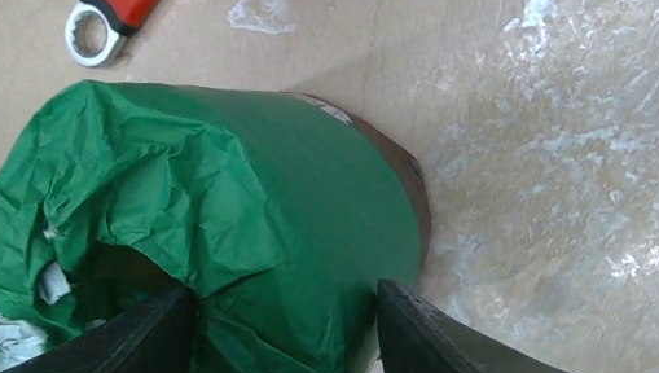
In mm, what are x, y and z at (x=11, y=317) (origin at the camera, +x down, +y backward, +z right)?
(33, -136, -79)

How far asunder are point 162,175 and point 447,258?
0.478ft

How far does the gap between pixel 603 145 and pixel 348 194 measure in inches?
4.60

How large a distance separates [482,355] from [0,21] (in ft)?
0.99

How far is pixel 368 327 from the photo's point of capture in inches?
5.53

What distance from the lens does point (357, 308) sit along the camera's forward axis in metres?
0.14

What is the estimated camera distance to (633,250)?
0.22 m

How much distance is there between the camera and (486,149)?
0.23 m

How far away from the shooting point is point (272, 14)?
9.55 inches

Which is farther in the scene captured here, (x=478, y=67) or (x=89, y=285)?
(x=478, y=67)

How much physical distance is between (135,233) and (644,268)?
188 mm

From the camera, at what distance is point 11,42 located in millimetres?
284

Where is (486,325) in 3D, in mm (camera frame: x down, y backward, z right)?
(57, -239, 64)

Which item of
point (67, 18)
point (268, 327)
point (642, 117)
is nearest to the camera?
point (268, 327)

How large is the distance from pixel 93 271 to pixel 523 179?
0.16 meters

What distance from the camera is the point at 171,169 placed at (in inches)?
4.91

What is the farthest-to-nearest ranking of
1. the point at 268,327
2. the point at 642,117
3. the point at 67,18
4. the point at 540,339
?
1. the point at 67,18
2. the point at 540,339
3. the point at 642,117
4. the point at 268,327

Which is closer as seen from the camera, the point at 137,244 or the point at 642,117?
the point at 137,244

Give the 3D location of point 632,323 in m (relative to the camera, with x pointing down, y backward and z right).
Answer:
(0.051, -0.224, 0.114)

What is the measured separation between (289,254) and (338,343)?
2.3 centimetres

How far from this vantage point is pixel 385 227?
16.7 cm

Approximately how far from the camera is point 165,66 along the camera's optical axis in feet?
0.86

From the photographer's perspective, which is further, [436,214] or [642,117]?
[436,214]
